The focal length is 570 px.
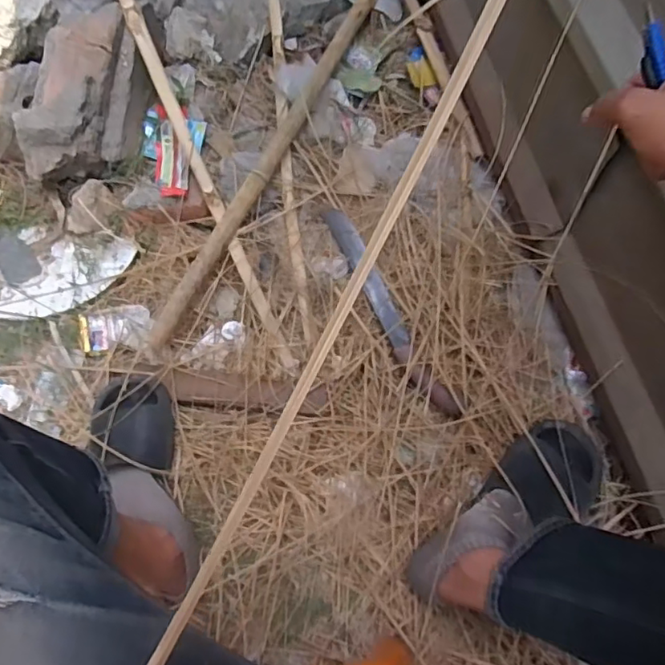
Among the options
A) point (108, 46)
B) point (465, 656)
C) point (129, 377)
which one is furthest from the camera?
point (108, 46)

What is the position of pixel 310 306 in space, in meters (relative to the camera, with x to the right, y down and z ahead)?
(-0.042, -0.042, 0.937)

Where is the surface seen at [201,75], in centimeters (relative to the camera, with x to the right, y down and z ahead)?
(-24.5, -46.9, 104.3)

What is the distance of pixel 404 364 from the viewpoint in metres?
0.874

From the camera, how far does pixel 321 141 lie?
103.5 cm

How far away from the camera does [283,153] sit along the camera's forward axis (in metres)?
0.993

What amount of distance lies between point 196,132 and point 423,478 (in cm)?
70.8

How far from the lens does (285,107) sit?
1025mm

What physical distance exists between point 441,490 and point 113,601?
0.521 m

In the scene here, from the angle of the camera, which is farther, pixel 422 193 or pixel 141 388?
pixel 422 193

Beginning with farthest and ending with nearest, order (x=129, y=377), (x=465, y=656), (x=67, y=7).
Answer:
1. (x=67, y=7)
2. (x=129, y=377)
3. (x=465, y=656)

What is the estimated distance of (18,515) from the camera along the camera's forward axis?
39.1 cm

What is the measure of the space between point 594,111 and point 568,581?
446 mm

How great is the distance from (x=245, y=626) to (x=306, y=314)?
1.540ft

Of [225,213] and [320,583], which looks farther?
[225,213]

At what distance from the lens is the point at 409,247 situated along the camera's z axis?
37.47 inches

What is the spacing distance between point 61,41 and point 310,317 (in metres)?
0.606

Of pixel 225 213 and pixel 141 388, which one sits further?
pixel 225 213

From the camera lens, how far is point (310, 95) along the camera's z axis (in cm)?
104.2

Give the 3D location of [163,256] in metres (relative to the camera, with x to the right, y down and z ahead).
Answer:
(-0.285, -0.125, 0.926)

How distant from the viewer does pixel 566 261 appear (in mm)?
872

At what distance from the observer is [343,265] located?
3.152 ft

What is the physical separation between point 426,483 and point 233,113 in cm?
73.1
